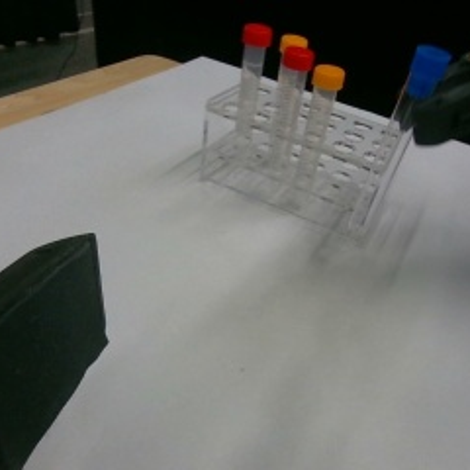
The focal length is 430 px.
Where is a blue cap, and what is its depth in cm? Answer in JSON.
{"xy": [427, 67], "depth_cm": 19.7}
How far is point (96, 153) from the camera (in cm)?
38.7
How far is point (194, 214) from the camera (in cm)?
34.0
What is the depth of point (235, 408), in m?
0.219
